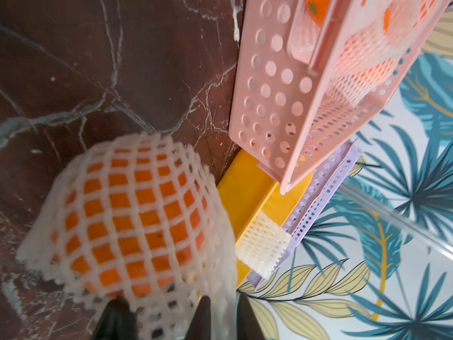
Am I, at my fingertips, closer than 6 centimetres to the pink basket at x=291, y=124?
No
